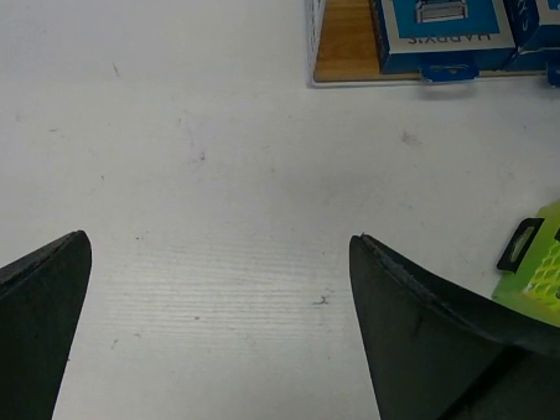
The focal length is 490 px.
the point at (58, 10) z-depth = 493 mm
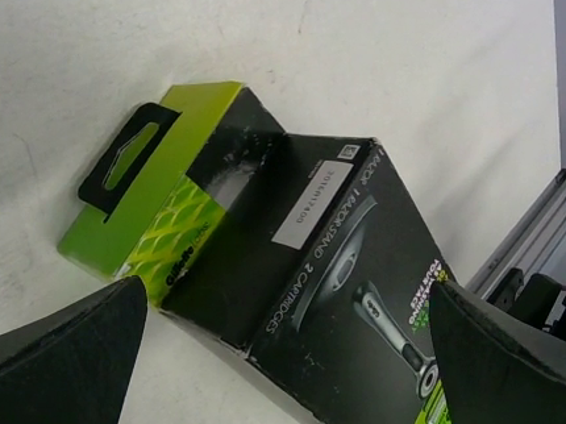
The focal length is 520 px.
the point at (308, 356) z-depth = 190 mm
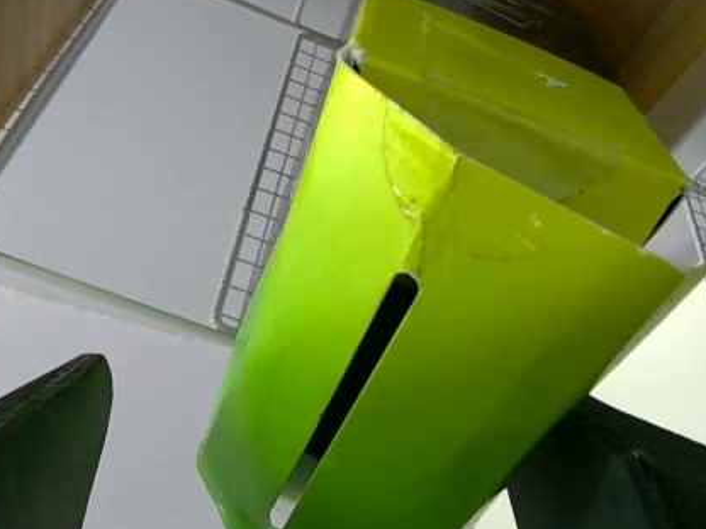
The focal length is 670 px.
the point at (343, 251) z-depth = 86 mm
